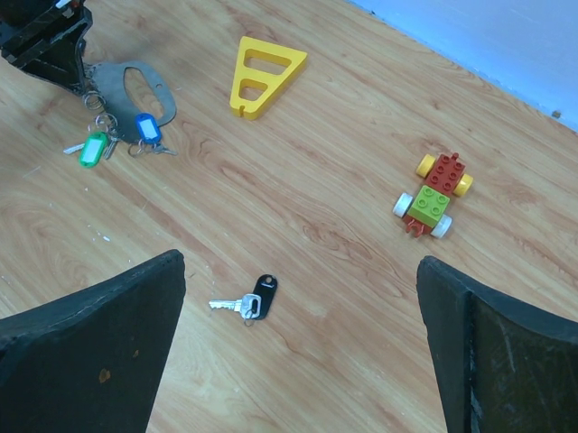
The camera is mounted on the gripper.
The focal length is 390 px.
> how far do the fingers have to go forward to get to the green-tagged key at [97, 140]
286 millimetres
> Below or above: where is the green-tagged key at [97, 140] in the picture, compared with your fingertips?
above
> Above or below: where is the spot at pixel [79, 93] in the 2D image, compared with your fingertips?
above
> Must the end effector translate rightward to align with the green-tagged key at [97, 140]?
nope
